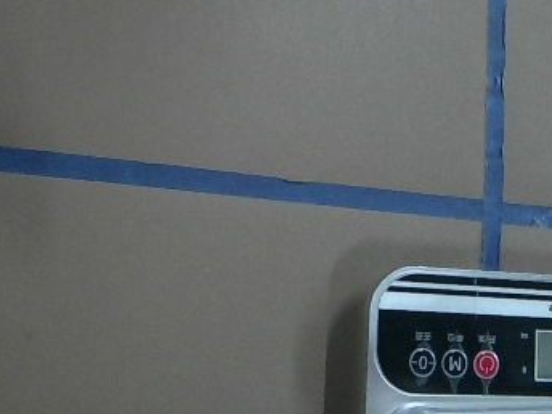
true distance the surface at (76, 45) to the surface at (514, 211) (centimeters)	21
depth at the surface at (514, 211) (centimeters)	35
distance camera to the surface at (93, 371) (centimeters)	29
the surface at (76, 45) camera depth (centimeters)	30
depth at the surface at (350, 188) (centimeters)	33
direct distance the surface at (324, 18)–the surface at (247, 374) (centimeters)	16
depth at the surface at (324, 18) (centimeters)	33
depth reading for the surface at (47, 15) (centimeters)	29
